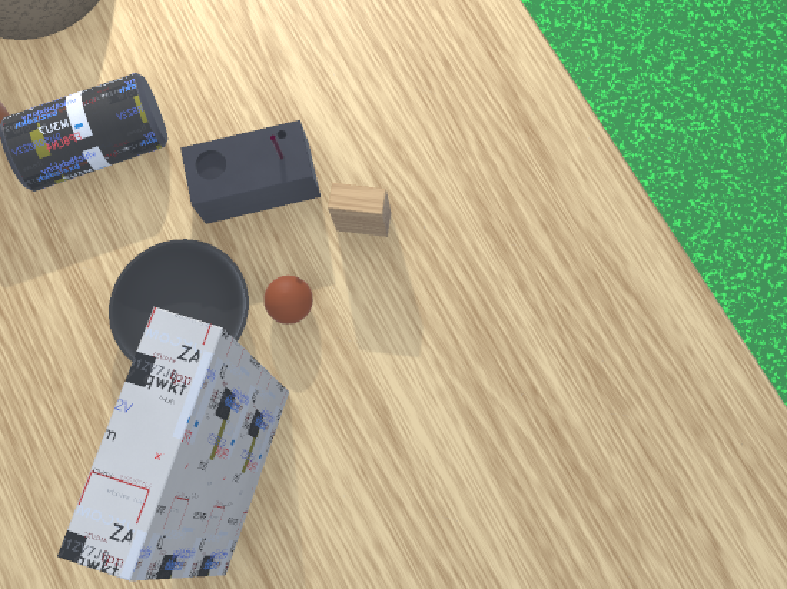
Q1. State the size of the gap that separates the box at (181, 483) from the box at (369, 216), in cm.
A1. 14.1

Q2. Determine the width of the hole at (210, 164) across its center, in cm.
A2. 2.6

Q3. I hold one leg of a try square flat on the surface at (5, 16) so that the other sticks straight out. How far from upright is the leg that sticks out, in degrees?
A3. 86

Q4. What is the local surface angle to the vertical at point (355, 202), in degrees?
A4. 89

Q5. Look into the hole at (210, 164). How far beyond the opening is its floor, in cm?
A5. 0.9

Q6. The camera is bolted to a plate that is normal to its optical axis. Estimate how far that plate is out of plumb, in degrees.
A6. 76

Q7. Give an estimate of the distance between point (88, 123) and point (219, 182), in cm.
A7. 11.8

